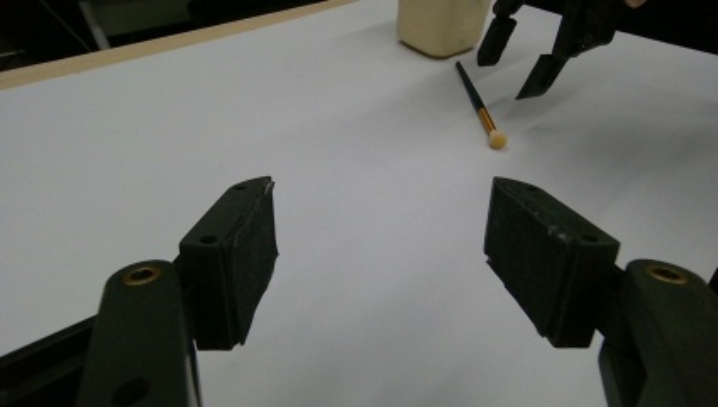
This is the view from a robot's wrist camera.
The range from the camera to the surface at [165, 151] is 28.0 centimetres.
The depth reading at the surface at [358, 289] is 19.8 centimetres.
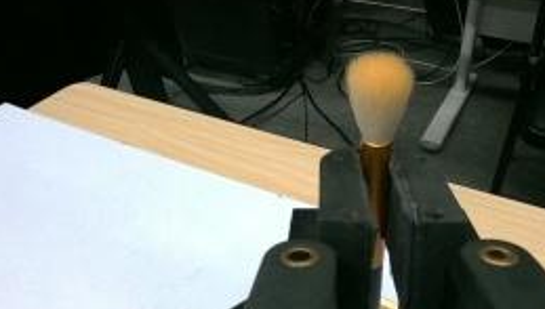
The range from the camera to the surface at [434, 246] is 7.3 centimetres.
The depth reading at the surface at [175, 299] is 36.1 centimetres.
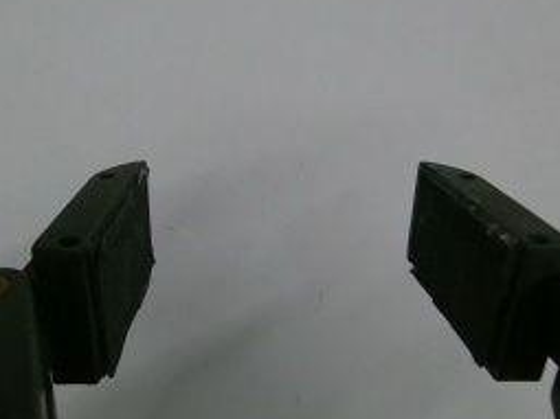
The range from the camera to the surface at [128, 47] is 17.7 centimetres.
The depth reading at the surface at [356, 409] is 13.8 centimetres.
